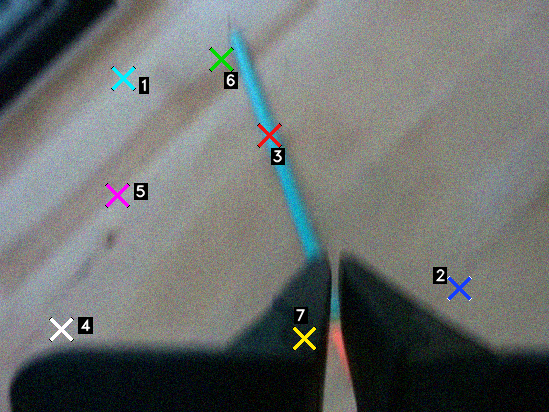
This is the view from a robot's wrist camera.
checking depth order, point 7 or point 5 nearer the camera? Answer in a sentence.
Of point 5 and point 7, the one nearer the lens is point 7.
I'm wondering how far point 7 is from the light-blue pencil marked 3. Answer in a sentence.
distance from the light-blue pencil marked 3 to point 7 is roughly 14.3 cm
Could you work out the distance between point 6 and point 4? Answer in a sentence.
The vector from point 6 to point 4 has a length of 16.2 cm.
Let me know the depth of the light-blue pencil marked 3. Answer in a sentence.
The z-distance from the camera to the light-blue pencil marked 3 is 19.1 cm.
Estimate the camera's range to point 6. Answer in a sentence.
The estimated depth of point 6 from the camera is 20.7 cm.
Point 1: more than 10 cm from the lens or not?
yes
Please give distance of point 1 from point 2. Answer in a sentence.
The direct distance between point 1 and point 2 works out to 20.8 cm.
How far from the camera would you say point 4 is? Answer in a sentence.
In camera coordinates, point 4 has a depth of 19.6 cm.
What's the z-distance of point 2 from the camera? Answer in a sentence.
The depth at point 2 is 16.1 cm.
